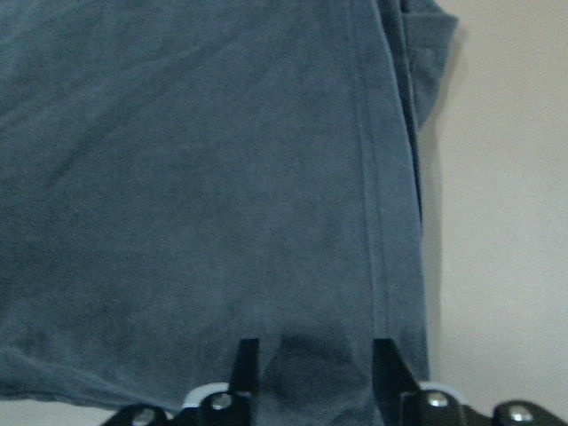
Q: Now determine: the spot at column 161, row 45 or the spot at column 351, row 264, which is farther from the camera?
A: the spot at column 161, row 45
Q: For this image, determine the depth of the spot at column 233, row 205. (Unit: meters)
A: 0.203 meters
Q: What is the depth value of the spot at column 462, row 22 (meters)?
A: 0.216 meters
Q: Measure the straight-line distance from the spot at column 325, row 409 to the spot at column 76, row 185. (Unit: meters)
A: 0.165 meters
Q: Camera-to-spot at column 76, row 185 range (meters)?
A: 0.215 meters
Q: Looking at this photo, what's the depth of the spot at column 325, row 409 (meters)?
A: 0.172 meters
